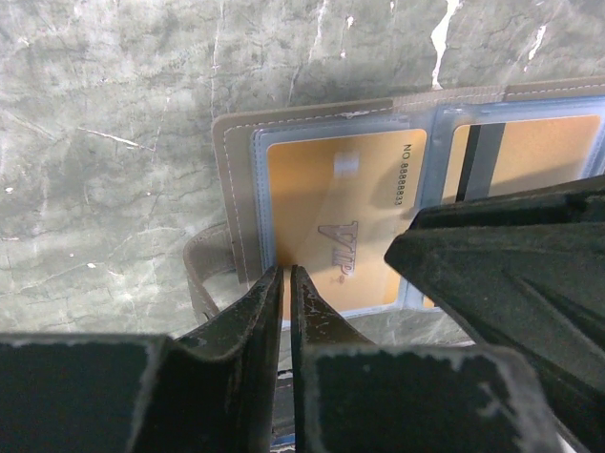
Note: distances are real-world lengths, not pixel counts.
1. Quick check: how far is the spot at (253, 45) from the spot at (50, 216)? A rough figure will do. Reply in plain English.
About 9 centimeters, straight-line.
2. depth from camera for the spot at (111, 30)
A rough figure will do. Reply in plain English.
That's 10 centimeters.
3. Depth reading at the spot at (50, 216)? A rough figure will do. Reply in plain English.
Estimated at 12 centimeters.
4. distance from camera to the spot at (391, 254)? A rough figure will do. Reply in plain English.
It's roughly 12 centimeters from the lens.
5. Would you say the spot at (540, 360) is behind the spot at (47, 399), depth-wise, from the camera's view?
yes
6. camera to the spot at (102, 206) distance pls
A rough figure will do. Reply in plain English.
About 13 centimeters from the camera.
7. Camera distance of the spot at (253, 45)? A rough figure will do. Reply in plain English.
It's about 11 centimeters away.
